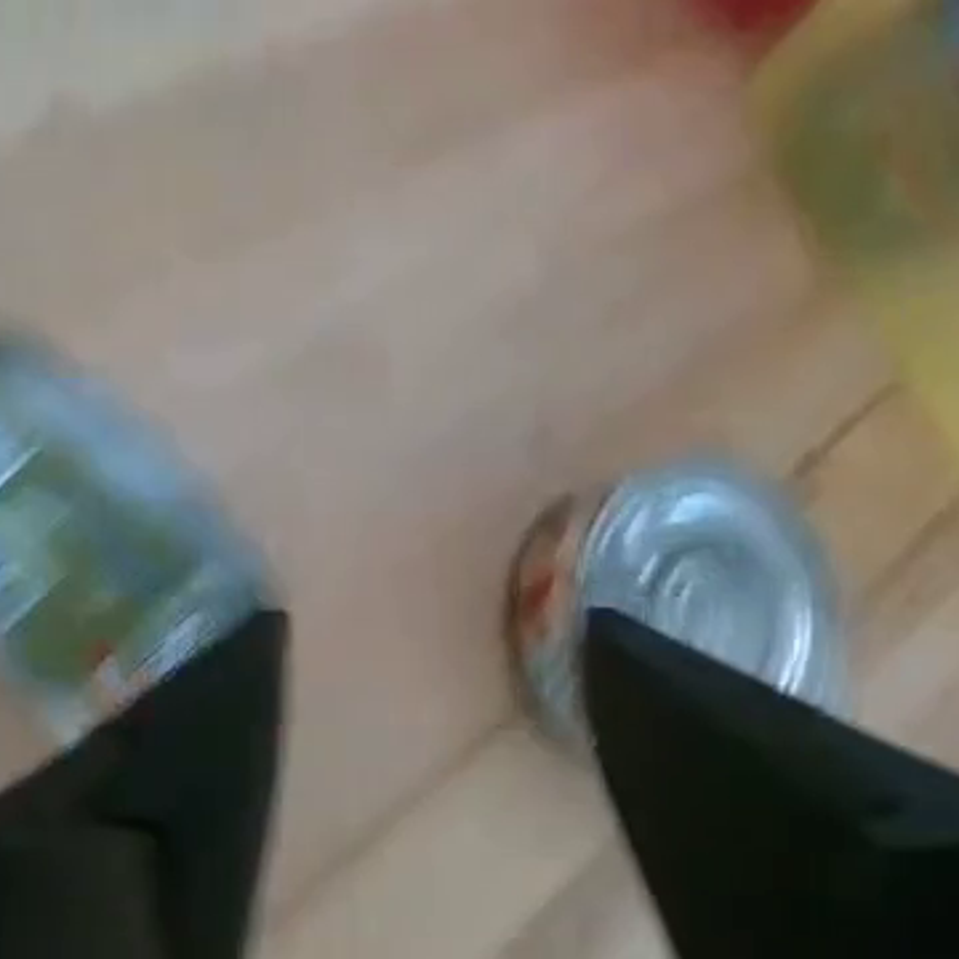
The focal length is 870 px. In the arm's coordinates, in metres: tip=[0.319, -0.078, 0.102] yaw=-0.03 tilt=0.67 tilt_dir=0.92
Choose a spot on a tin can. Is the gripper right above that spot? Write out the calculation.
Tin can: pixel (680, 547)
Going straight down, the gripper lands at: (204, 645)
Gap right in the image ≈ 0.119 m
Gap up in the image ≈ 0.025 m
Image right, in the arm's axes = (cos(yaw), sin(yaw)) = (cos(-0.03), sin(-0.03)) = (1.000, -0.030)
Image up, in the arm's axes = (-sin(yaw), cos(yaw)) = (0.030, 1.000)
Move = gap right · image right + gap up · image up = 0.119 · (1.000, -0.030) + 0.025 · (0.030, 1.000) = (0.120, 0.021) m
New position = tip + move = (0.319, -0.078) + (0.120, 0.021) = (0.439, -0.057) m
Distance to move = √(0.120² + 0.021²) = 0.122 m
Lined up (within 0.02 m)? 0.122 ≥ 0.02, so no
